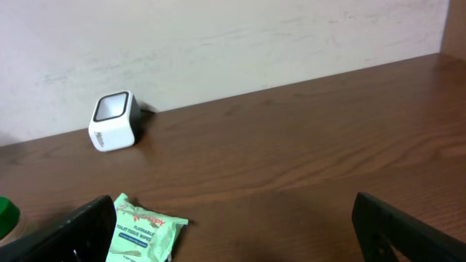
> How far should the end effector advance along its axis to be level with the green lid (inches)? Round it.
5
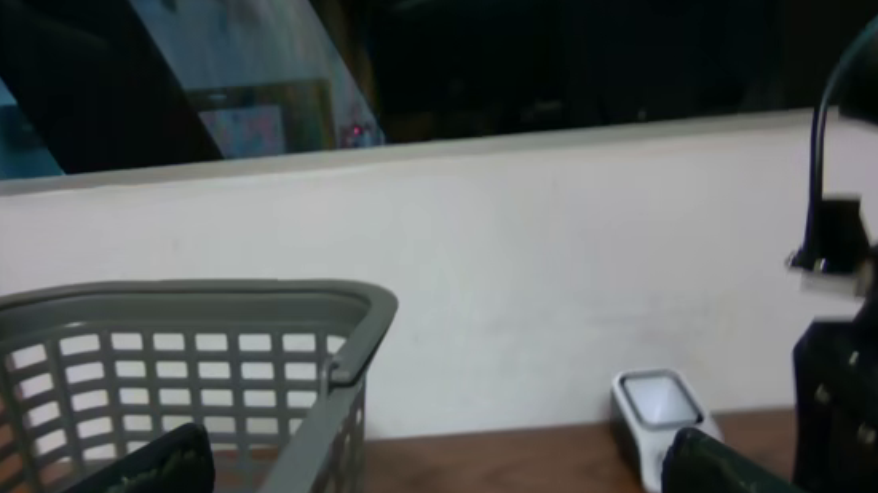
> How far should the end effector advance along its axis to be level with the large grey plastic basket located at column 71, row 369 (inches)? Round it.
11
